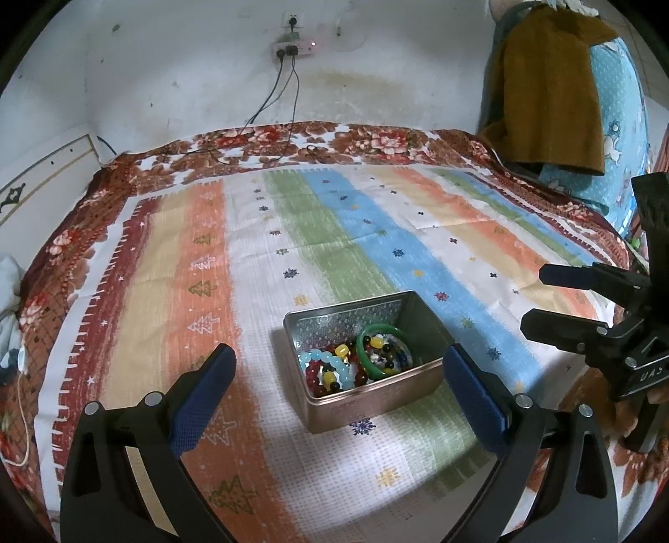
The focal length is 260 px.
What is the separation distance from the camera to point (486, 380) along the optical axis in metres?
0.077

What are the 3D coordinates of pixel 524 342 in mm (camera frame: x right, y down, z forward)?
(264, 94, 287)

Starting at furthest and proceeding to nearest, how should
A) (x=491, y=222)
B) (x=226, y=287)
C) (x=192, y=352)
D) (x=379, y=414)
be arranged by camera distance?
(x=491, y=222), (x=226, y=287), (x=192, y=352), (x=379, y=414)

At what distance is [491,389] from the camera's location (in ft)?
0.236

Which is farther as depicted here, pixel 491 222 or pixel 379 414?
pixel 491 222

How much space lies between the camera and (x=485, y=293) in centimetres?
36.7

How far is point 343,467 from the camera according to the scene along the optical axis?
0.582ft

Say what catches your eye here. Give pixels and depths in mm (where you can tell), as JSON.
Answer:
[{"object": "light blue bead bracelet", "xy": [330, 361]}, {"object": "open metal tin", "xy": [378, 395], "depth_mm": 186}, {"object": "striped blanket", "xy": [317, 233], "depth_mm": 466}, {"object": "green bangle", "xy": [371, 361]}, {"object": "brown garment", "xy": [551, 84]}]

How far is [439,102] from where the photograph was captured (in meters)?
1.114

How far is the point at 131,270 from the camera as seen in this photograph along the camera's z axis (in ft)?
1.124

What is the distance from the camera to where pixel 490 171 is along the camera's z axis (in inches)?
40.12

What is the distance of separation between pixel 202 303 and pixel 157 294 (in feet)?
0.281

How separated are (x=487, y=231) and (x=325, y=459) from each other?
1.922 ft

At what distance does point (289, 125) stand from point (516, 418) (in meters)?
1.187

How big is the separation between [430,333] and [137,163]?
1077mm

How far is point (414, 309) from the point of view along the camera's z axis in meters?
0.266

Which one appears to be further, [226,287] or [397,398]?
[226,287]

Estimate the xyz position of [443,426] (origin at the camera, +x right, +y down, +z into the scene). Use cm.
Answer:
(10.4, 14.9, 20.8)
